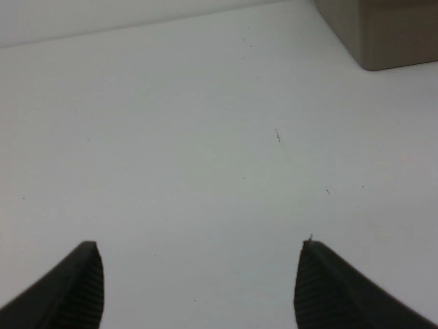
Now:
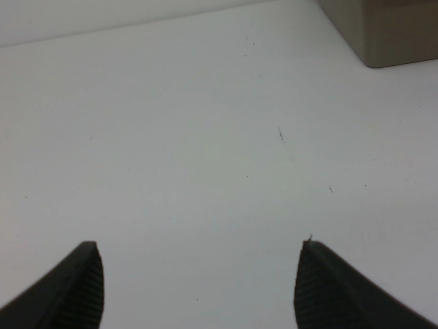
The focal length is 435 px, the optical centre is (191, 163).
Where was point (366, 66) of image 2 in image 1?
[363, 68]
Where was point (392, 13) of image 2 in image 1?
[390, 17]
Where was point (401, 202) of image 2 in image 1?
[398, 203]
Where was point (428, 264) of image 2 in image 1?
[425, 265]
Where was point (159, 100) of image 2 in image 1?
[158, 102]
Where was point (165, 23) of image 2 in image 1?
[163, 25]
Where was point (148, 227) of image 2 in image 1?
[147, 228]
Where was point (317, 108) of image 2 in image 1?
[315, 110]
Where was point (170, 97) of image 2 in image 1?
[168, 99]
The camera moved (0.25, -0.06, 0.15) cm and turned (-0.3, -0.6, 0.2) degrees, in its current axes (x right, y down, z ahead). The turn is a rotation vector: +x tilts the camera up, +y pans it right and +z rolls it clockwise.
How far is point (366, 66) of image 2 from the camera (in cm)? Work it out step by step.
Same point in image 1: (363, 68)
Lens distortion: small
With the camera's turn undone = (363, 68) rotated by (0.3, 0.6, -0.2) degrees = (368, 65)
Disparity in x = 368 - 366 = 2 px, too small to triangulate
Depth by eye ~ 42.3 cm
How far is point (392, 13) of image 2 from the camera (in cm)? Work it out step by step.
Same point in image 1: (390, 17)
Lens distortion: small
With the camera's turn undone = (390, 17) rotated by (0.3, 0.6, -0.2) degrees = (395, 13)
Disparity in x = 395 - 392 = 3 px, too small to triangulate
Depth by eye ~ 35.9 cm
